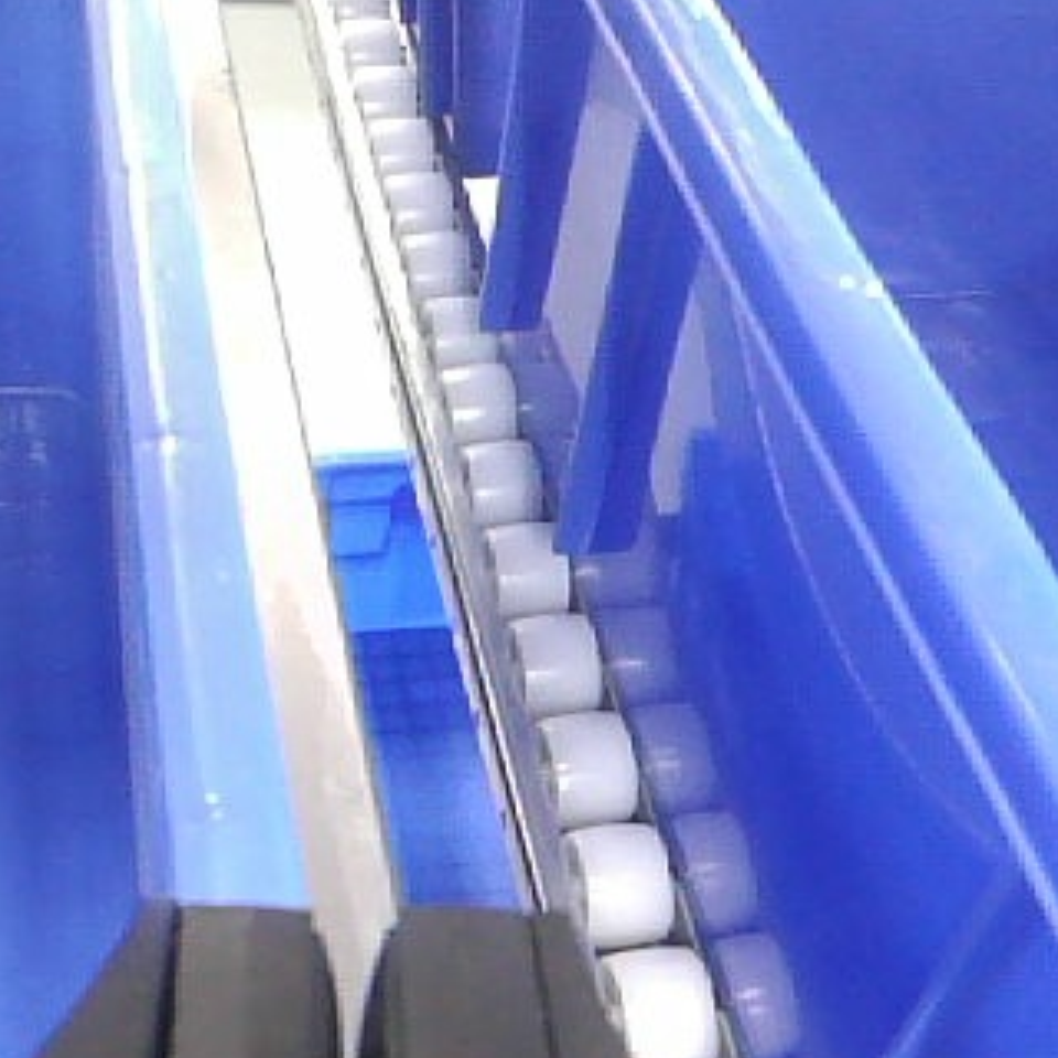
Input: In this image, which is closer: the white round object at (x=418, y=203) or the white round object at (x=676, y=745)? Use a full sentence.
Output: Between the white round object at (x=418, y=203) and the white round object at (x=676, y=745), the one more in the foreground is the white round object at (x=676, y=745).
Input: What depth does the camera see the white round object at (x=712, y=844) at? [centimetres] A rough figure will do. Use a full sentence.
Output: The camera's distance to the white round object at (x=712, y=844) comes out to 38 centimetres.
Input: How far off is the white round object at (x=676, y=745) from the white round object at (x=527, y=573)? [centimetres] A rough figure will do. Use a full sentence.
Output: The distance of the white round object at (x=527, y=573) from the white round object at (x=676, y=745) is about 10 centimetres.
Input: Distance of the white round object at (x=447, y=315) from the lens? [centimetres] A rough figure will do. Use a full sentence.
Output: The range from the camera to the white round object at (x=447, y=315) is 57 centimetres.
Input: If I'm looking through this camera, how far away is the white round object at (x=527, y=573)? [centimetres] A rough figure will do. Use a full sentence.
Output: Relative to the camera, the white round object at (x=527, y=573) sits at a depth of 49 centimetres.
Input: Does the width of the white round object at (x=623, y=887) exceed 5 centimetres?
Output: No
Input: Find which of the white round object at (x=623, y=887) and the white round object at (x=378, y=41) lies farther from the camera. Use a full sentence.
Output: Comparing the white round object at (x=378, y=41) and the white round object at (x=623, y=887), the more distant object is the white round object at (x=378, y=41).
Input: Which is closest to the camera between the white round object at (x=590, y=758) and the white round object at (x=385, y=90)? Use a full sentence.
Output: Looking at the white round object at (x=590, y=758) and the white round object at (x=385, y=90), the camera sits closer to the white round object at (x=590, y=758).
